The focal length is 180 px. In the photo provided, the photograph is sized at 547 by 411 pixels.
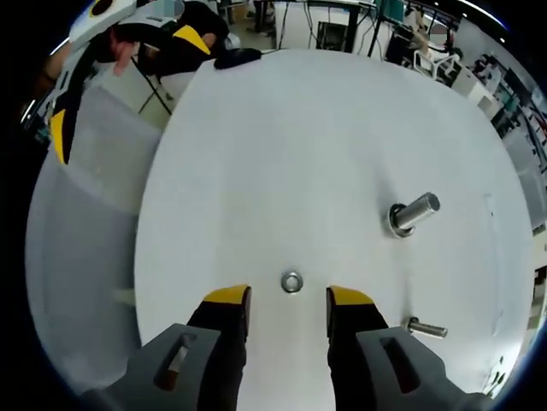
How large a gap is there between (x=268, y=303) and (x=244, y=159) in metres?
0.152

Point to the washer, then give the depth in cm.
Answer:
(292, 281), 15.1 cm

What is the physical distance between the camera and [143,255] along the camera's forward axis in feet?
0.529

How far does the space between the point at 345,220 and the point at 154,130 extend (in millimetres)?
309

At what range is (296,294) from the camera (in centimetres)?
14.7

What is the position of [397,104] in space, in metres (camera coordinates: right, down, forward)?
(0.219, -0.196, 0.242)

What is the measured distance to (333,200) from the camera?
177 millimetres

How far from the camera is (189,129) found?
224 millimetres

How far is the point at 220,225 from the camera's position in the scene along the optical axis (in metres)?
0.172

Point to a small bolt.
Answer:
[425,327]

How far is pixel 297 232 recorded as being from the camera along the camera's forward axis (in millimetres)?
167

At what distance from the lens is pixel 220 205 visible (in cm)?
18.0

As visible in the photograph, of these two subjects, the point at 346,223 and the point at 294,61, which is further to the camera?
the point at 294,61

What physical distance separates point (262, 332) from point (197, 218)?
0.422 ft

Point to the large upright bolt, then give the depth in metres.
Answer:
(412,213), 0.124 metres

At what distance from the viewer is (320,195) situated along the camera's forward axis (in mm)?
180

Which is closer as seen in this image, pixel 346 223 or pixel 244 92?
pixel 346 223

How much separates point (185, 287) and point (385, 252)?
0.203 meters

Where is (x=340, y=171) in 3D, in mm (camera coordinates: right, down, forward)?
(67, -41, 189)

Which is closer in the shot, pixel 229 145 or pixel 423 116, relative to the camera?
pixel 229 145
